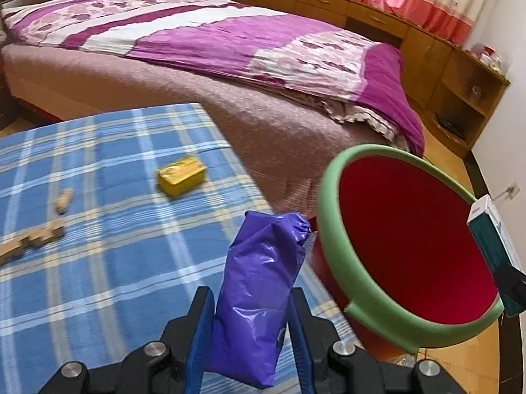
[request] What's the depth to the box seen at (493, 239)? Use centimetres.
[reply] ~14.9 centimetres.
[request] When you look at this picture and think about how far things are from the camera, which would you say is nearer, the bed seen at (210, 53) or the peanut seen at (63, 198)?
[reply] The peanut.
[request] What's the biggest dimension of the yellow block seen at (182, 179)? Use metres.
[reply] ~0.049 metres.
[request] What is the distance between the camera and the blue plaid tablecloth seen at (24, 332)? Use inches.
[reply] ~5.6 inches.
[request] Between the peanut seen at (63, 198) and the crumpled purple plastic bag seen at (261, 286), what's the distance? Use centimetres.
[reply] ~21.1 centimetres.
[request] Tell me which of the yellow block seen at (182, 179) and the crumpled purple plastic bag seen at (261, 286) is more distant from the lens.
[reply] The yellow block.
